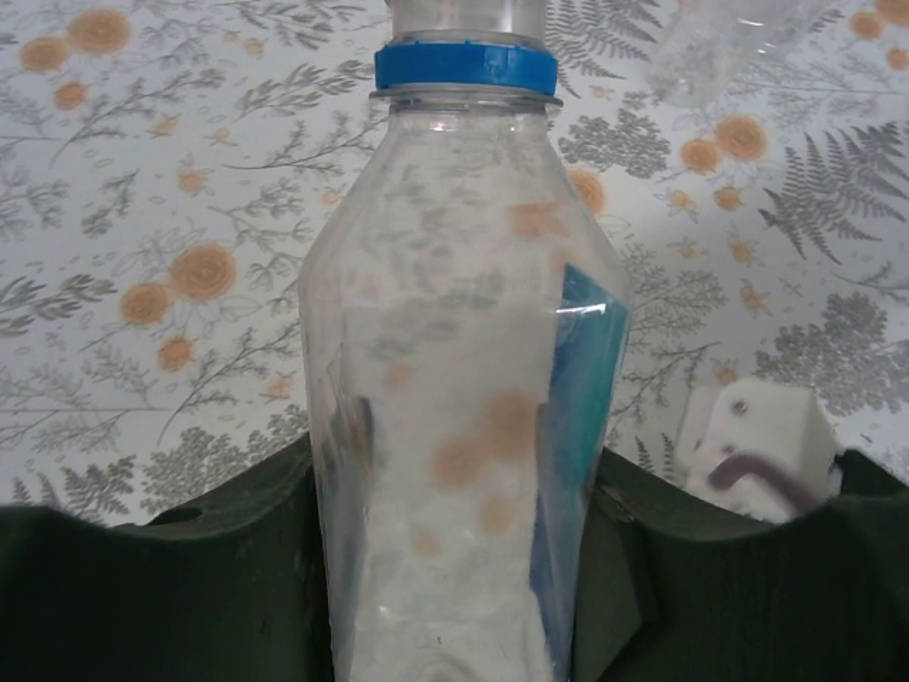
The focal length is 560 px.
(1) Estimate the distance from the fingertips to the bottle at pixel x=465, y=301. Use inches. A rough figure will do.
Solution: Something like 3 in.
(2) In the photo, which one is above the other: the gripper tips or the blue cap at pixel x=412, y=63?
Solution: In the photo, the blue cap at pixel x=412, y=63 is above the gripper tips.
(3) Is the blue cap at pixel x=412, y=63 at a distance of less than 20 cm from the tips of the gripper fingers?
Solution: yes
